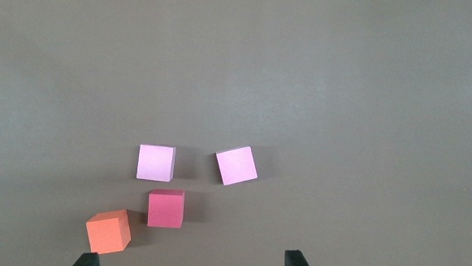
Find the true width of the light pink block at [236, 162].
The light pink block at [236, 162]: about 2.4 inches.

Test: the orange block at [108, 228] width greater than 2 inches? Write 1 for yes and 0 for no.
1

If I'm looking through this camera, how far away is the orange block at [108, 228]?
It's about 22.3 inches away.

Tell me the distance from the camera to the light pink block at [236, 162].
That's 22.3 inches.

